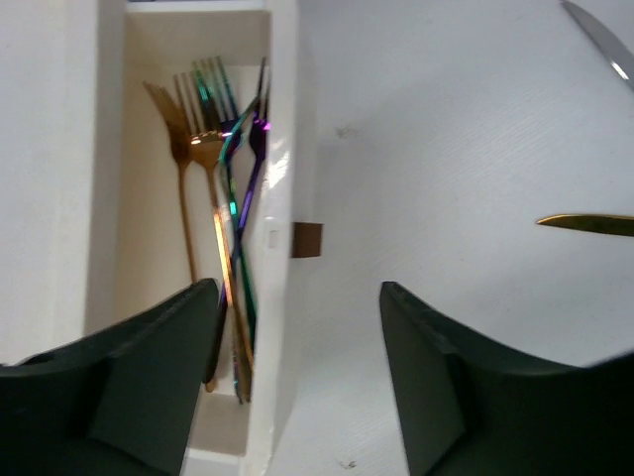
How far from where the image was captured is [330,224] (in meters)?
0.416

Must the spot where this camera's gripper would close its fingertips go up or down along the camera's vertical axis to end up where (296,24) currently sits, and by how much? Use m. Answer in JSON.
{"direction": "up", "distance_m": 0.127}

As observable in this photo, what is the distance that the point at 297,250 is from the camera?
20.9 cm

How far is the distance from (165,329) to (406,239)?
333 mm

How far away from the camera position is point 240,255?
250 mm

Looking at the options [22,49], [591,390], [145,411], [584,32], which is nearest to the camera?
[591,390]

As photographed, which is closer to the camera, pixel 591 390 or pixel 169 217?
pixel 591 390

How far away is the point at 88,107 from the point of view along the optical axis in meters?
0.188

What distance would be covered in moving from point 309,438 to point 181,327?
37.2 cm

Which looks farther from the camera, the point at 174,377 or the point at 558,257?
the point at 558,257

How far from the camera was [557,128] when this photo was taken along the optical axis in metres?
0.373

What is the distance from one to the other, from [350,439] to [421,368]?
1.220 feet

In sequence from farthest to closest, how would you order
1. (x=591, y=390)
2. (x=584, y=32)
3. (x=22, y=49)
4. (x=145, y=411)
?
(x=584, y=32), (x=22, y=49), (x=145, y=411), (x=591, y=390)

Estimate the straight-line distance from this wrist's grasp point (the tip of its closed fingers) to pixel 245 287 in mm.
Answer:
107

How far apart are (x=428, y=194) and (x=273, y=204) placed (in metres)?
0.247

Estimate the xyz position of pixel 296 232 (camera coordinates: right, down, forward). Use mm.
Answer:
(-9, -6, 207)

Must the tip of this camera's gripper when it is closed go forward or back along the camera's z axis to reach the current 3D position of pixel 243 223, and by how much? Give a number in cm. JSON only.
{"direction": "forward", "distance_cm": 10.0}

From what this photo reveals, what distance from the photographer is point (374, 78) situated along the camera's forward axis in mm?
403

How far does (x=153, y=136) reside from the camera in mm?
242

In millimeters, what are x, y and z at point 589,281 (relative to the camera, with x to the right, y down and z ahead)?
(269, 36, 372)

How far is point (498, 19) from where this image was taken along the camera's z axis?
1.246 feet

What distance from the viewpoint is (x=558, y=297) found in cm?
37.7

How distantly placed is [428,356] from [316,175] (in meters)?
0.345

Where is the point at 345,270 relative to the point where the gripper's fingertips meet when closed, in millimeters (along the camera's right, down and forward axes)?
(40, 11, 265)

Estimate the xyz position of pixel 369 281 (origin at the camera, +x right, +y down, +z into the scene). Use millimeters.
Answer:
(60, 39, 410)

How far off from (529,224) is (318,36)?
29.3 centimetres

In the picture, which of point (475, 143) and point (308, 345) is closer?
point (475, 143)
